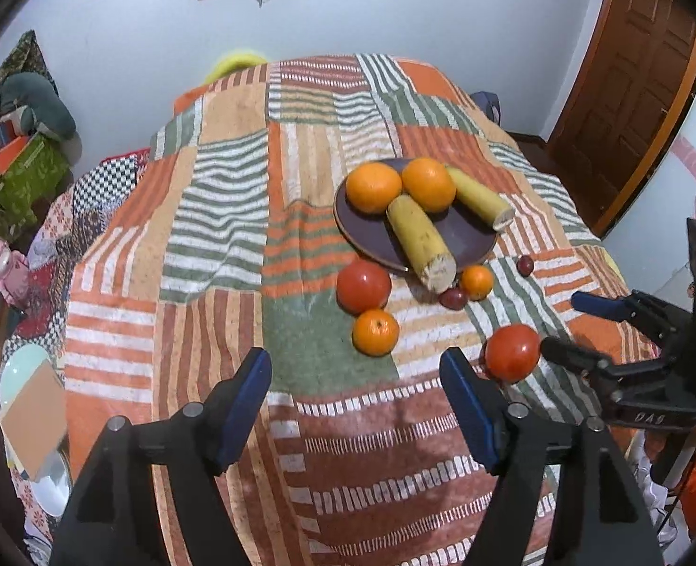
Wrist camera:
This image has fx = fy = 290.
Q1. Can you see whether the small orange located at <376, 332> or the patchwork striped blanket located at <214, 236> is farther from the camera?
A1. patchwork striped blanket

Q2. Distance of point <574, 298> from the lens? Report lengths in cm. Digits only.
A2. 19.1

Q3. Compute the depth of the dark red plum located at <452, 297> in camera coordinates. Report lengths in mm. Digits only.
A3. 258

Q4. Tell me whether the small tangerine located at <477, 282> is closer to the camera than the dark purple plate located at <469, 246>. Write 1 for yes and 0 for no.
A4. 1

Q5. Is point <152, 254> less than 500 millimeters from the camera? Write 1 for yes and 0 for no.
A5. 1

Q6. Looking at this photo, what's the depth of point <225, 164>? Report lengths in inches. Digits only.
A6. 14.9

